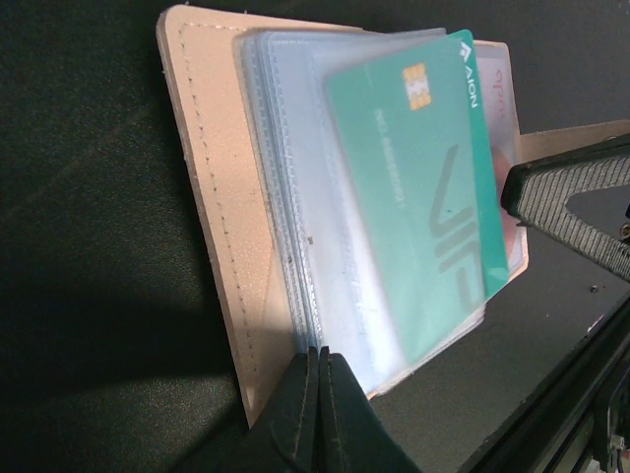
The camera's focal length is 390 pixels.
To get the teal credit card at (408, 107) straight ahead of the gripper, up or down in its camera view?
up
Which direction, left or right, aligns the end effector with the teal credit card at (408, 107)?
right
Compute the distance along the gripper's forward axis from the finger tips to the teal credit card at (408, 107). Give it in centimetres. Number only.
3.5
